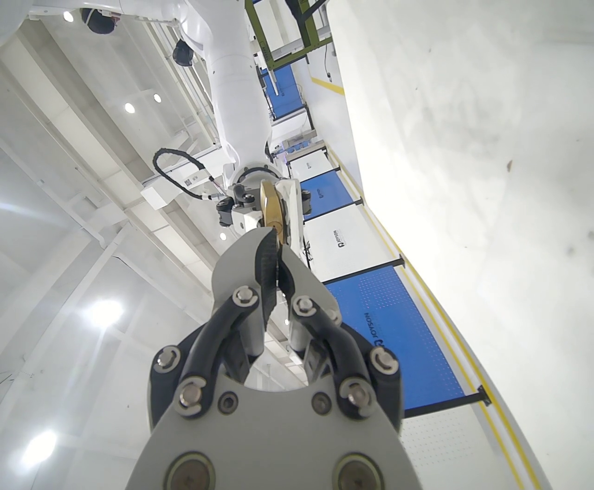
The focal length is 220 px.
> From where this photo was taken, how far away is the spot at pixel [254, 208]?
17.9 centimeters
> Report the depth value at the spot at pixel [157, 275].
395.7 centimeters
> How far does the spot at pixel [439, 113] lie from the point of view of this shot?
27.5 centimeters
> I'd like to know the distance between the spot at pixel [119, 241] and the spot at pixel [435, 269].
408.6 centimeters
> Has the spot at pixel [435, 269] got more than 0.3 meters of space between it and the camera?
yes
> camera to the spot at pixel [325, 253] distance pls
318.3 centimeters
